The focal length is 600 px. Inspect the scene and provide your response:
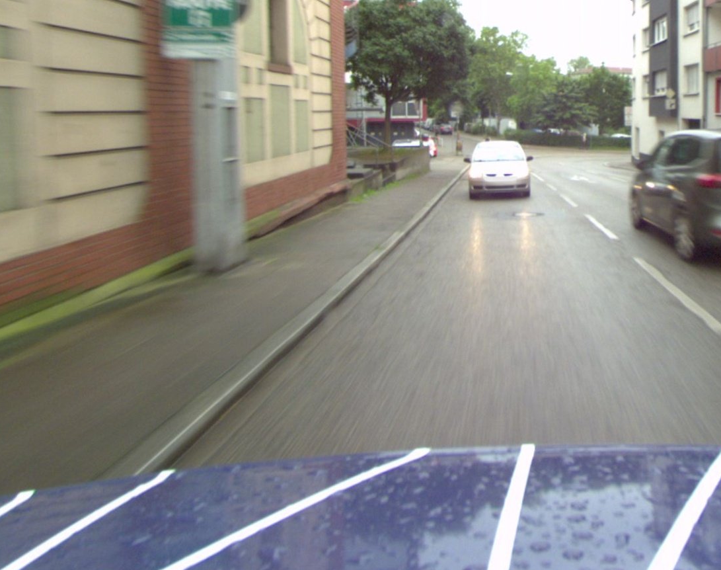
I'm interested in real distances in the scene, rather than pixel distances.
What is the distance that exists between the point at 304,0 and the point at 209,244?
210 inches

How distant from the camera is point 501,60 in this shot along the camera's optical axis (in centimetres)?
7325

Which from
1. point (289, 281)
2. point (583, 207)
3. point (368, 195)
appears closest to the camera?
point (289, 281)

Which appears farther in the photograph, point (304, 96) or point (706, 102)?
point (706, 102)

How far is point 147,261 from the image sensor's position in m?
7.23

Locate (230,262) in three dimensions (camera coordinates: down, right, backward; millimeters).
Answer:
(-314, -1349, -7524)

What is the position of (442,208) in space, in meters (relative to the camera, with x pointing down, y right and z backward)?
(-1.82, 2.03, -14.99)

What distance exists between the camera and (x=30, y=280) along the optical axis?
5.76 metres

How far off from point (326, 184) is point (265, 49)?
151 inches

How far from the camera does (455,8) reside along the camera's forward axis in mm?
23722

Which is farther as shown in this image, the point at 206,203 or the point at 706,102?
the point at 706,102

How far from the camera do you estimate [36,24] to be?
542cm

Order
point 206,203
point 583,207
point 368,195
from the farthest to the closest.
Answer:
point 368,195 > point 583,207 > point 206,203

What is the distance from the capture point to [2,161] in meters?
5.35

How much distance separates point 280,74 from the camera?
10268mm

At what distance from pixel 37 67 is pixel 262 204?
465 cm

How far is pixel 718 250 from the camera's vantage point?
546 cm

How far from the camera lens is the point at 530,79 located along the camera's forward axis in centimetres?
6564

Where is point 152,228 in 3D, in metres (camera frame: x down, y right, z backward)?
(-0.67, -2.09, -7.29)

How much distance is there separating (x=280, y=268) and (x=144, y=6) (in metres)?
3.40

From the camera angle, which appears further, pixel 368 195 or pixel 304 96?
pixel 368 195

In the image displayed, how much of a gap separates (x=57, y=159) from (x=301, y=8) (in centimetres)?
658

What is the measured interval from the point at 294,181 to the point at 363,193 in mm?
5602
